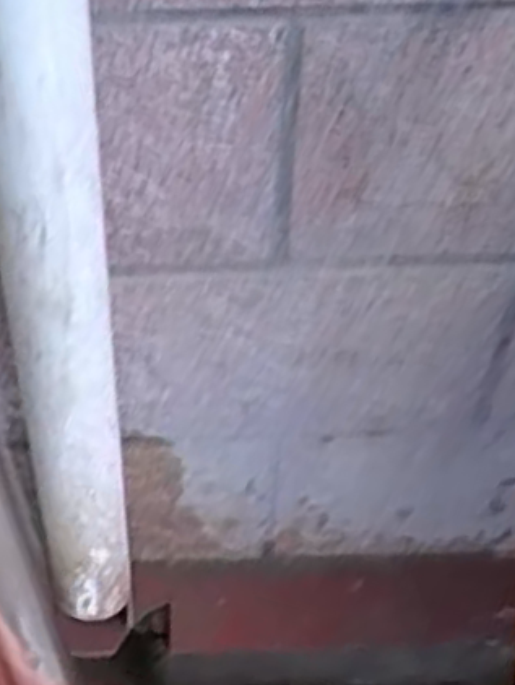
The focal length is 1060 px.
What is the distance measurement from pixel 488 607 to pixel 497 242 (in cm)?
46.1

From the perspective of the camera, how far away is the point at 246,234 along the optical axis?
840 millimetres

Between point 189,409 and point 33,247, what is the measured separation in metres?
0.33

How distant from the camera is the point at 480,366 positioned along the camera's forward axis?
942 millimetres

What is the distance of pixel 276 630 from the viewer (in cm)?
115.2

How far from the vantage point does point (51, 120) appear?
2.052 ft

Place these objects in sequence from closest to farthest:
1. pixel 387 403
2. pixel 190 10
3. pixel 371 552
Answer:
pixel 190 10 < pixel 387 403 < pixel 371 552

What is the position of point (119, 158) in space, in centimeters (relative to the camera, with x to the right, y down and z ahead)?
(-10.0, -13.2, 77.5)

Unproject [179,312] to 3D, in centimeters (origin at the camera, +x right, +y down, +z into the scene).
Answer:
(-6.5, -2.4, 88.6)

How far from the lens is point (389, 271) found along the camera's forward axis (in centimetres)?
87.6

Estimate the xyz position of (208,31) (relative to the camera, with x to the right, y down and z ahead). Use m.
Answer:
(-0.033, -0.203, 0.720)

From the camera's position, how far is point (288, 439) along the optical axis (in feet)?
3.36

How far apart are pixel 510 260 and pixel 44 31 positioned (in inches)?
17.03

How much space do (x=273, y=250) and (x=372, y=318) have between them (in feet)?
0.36

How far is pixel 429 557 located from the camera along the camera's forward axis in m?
1.17

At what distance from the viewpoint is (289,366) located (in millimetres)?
940

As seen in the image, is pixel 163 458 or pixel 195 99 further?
pixel 163 458

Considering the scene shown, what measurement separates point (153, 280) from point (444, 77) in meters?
0.27

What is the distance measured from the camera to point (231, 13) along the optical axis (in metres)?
0.71

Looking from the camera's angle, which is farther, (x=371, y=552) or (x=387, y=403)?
(x=371, y=552)

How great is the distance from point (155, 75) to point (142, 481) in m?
0.45

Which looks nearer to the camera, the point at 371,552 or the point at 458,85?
the point at 458,85

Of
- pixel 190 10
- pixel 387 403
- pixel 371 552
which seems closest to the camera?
pixel 190 10
